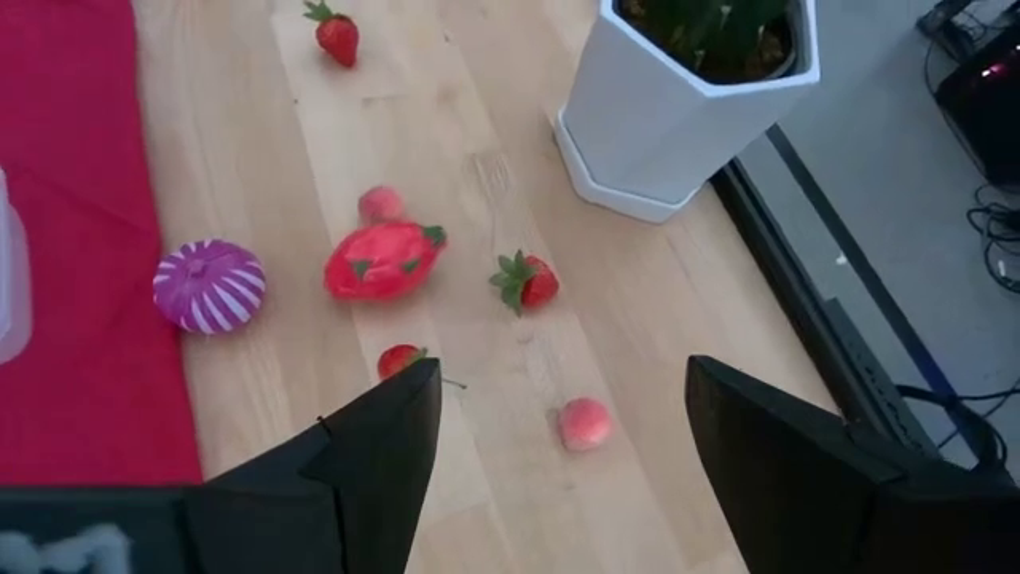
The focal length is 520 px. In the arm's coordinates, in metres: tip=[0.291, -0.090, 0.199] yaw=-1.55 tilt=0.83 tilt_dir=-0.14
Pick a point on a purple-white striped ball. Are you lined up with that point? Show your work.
Purple-white striped ball: pixel (211, 276)
Spot straight below the gripper: (468, 481)
Error right in the image ≈ -0.146 m
Error up in the image ≈ 0.095 m
Image right, in the arm's axes = (cos(yaw), sin(yaw)) = (cos(-1.55), sin(-1.55)) = (0.021, -1.000)
Image up, in the arm's axes = (-sin(yaw), cos(yaw)) = (1.000, 0.021)
Move = error right × image right + error up × image up = -0.146 × (0.021, -1.000) + 0.095 × (1.000, 0.021) = (0.092, 0.148) m
Target = tip + move = (0.291, -0.090) + (0.092, 0.148) = (0.383, 0.058) m
Distance to move = √(0.092² + 0.148²) = 0.174 m
Lined up (within 0.02 m)? 0.174 ≥ 0.02, so no
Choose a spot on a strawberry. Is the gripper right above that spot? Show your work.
Strawberry: pixel (526, 279)
Spot straight below the gripper: (468, 481)
Error right in the image ≈ 0.029 m
Error up in the image ≈ 0.118 m
Image right, in the arm's axes = (cos(yaw), sin(yaw)) = (cos(-1.55), sin(-1.55)) = (0.021, -1.000)
Image up, in the arm's axes = (-sin(yaw), cos(yaw)) = (1.000, 0.021)
Move = error right × image right + error up × image up = 0.029 × (0.021, -1.000) + 0.118 × (1.000, 0.021) = (0.119, -0.027) m
Target = tip + move = (0.291, -0.090) + (0.119, -0.027) = (0.410, -0.117) m
Distance to move = √(0.119² + (-0.027)²) = 0.122 m
Lined up (within 0.02 m)? 0.122 ≥ 0.02, so no
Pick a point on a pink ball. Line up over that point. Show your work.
Pink ball: pixel (585, 423)
Spot straight below the gripper: (468, 481)
Error right in the image ≈ 0.066 m
Error up in the image ≈ 0.032 m
Image right, in the arm's axes = (cos(yaw), sin(yaw)) = (cos(-1.55), sin(-1.55)) = (0.021, -1.000)
Image up, in the arm's axes = (-sin(yaw), cos(yaw)) = (1.000, 0.021)
Move = error right × image right + error up × image up = 0.066 × (0.021, -1.000) + 0.032 × (1.000, 0.021) = (0.033, -0.065) m
Target = tip + move = (0.291, -0.090) + (0.033, -0.065) = (0.324, -0.155) m
Distance to move = √(0.033² + (-0.065)²) = 0.073 m
Lined up before moving (within 0.02 m)? 0.073 ≥ 0.02, so no
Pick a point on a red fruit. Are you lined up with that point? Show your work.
Red fruit: pixel (380, 262)
Spot straight below the gripper: (468, 481)
Error right in the image ≈ -0.060 m
Error up in the image ≈ 0.112 m
Image right, in the arm's axes = (cos(yaw), sin(yaw)) = (cos(-1.55), sin(-1.55)) = (0.021, -1.000)
Image up, in the arm's axes = (-sin(yaw), cos(yaw)) = (1.000, 0.021)
Move = error right × image right + error up × image up = -0.060 × (0.021, -1.000) + 0.112 × (1.000, 0.021) = (0.111, 0.062) m
Target = tip + move = (0.291, -0.090) + (0.111, 0.062) = (0.402, -0.028) m
Distance to move = √(0.111² + 0.062²) = 0.127 m
Lined up (within 0.02 m)? 0.127 ≥ 0.02, so no
